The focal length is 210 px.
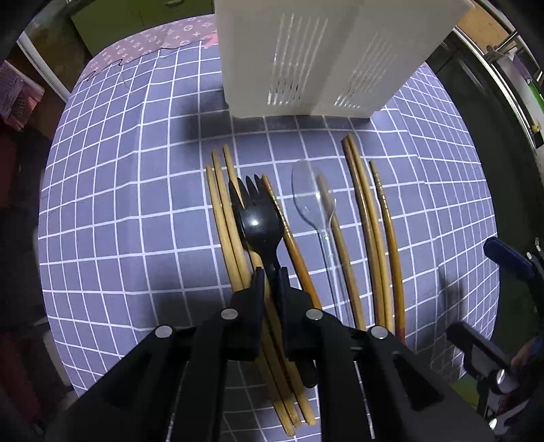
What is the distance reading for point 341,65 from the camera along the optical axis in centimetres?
9.8

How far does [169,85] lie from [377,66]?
0.595 ft

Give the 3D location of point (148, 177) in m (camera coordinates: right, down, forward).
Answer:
(-0.093, -0.035, 0.139)

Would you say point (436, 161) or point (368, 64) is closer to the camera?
point (368, 64)

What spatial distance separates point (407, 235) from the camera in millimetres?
152

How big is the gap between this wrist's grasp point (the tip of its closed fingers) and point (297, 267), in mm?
21

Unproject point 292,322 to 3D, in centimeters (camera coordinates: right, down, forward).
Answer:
(0.9, 3.9, 7.6)

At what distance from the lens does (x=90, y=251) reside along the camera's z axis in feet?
0.407

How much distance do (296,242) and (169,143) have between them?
12.4 centimetres

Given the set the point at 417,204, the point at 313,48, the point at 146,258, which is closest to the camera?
the point at 313,48

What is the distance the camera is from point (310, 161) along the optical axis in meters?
0.153

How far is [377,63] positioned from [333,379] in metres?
0.165

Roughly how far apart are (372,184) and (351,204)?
0.029 m

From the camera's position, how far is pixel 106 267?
0.124 meters

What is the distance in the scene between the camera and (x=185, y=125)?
0.148m

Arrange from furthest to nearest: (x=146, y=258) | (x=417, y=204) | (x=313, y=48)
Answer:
(x=417, y=204), (x=146, y=258), (x=313, y=48)

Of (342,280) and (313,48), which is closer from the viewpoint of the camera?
(313,48)

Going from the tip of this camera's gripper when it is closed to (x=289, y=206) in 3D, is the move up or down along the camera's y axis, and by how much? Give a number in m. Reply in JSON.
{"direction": "up", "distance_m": 0.046}

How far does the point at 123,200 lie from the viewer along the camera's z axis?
0.439ft

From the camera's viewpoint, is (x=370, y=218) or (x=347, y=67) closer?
(x=347, y=67)

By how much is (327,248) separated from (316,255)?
10 mm

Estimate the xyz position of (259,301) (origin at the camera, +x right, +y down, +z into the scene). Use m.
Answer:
(-0.005, 0.035, 0.089)

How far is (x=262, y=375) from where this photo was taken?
4.87 inches

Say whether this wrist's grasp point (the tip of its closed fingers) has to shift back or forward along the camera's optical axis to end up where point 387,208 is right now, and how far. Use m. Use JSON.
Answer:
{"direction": "forward", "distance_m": 0.021}

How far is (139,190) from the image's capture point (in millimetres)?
136

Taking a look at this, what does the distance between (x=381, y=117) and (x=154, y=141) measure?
0.211 meters

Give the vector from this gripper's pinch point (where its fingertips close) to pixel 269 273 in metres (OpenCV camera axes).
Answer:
(0.000, -0.002, 0.000)
